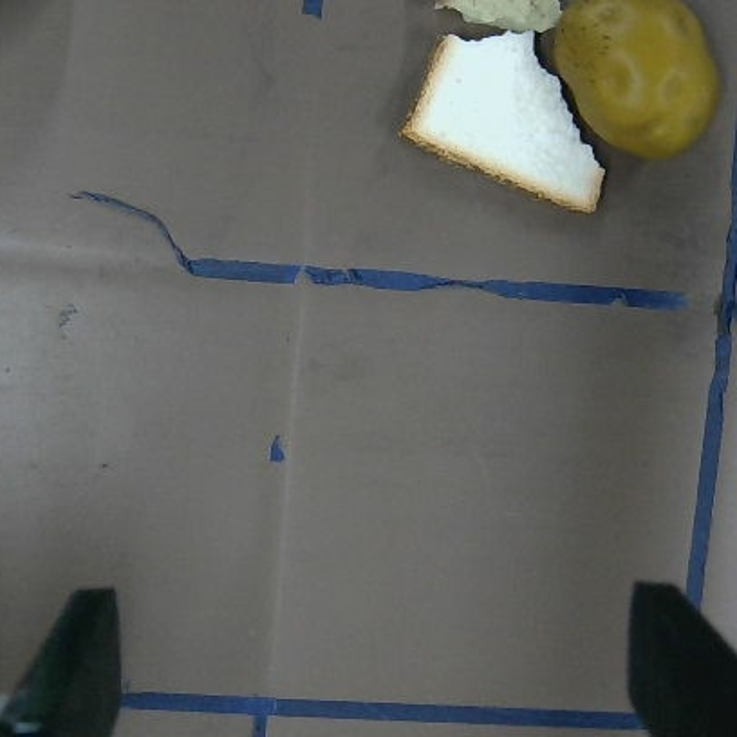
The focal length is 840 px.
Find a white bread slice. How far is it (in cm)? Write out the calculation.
Pixel: (492, 112)
Endpoints: (496, 175), (539, 66)
Size in the image = sqrt((539 - 496)**2 + (175 - 66)**2) = 117 px
Actual size ~ 6.0 cm
Distance from the camera = focal length * actual size / size in the image = 840 * 6.0 / 117 = 43.1 cm
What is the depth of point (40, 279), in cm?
44.0
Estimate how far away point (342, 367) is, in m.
0.45
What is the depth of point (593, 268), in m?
0.45
